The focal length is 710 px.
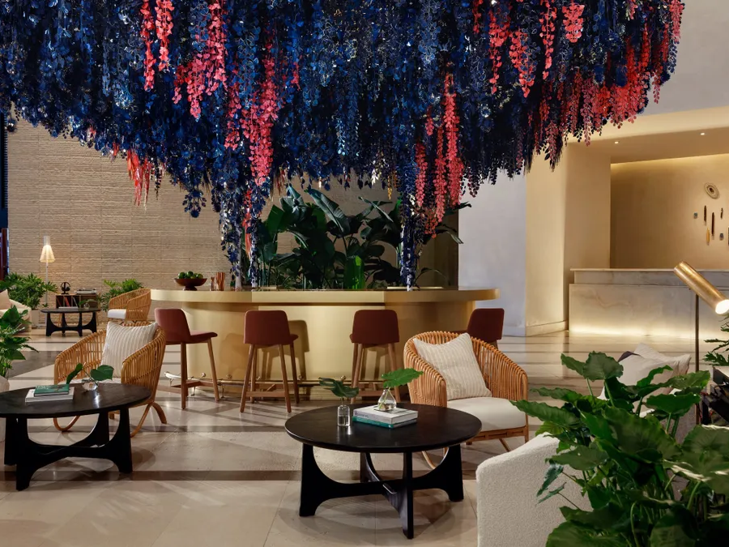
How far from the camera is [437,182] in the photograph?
18.1 feet

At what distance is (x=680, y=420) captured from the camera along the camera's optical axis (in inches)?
130

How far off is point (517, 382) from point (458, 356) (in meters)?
0.42

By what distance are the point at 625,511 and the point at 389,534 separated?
2.14 metres

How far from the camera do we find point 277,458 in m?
4.73

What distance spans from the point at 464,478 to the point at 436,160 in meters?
2.40

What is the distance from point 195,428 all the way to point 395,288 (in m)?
2.68

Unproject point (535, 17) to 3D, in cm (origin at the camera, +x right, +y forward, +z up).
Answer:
(97, 403, 145)

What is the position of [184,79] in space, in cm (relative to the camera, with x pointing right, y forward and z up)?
(-106, 423, 114)

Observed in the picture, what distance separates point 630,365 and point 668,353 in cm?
666

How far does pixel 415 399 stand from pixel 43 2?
3.10m

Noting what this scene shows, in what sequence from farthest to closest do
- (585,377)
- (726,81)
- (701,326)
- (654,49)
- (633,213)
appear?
(633,213) → (701,326) → (726,81) → (654,49) → (585,377)

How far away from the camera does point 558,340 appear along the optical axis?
11.6 m

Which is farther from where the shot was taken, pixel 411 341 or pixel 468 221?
pixel 468 221

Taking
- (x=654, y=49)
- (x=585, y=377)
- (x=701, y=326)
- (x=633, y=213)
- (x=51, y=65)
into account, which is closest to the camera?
(x=585, y=377)

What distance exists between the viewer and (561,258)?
43.3ft

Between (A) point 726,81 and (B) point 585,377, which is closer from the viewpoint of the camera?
(B) point 585,377

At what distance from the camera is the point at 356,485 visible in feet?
12.3

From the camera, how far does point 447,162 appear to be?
5.54 m

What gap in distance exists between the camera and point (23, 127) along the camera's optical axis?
14337 millimetres

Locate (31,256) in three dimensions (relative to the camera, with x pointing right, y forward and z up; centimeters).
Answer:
(-668, 1444, 34)

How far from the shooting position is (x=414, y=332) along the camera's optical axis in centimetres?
716

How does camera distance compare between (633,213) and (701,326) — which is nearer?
(701,326)
